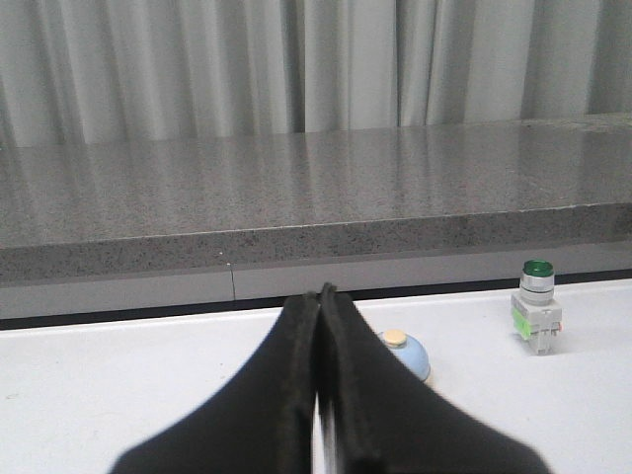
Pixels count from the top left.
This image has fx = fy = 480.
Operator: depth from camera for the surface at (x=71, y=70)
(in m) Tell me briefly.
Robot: Relative to the camera, the surface at (x=71, y=70) sits at a depth of 1.040 m.
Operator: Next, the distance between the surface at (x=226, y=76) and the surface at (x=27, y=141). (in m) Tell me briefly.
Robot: The surface at (x=226, y=76) and the surface at (x=27, y=141) are 0.476 m apart.
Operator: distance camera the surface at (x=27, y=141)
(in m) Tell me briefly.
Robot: Seen from the camera, the surface at (x=27, y=141) lies at a depth of 1.098 m.
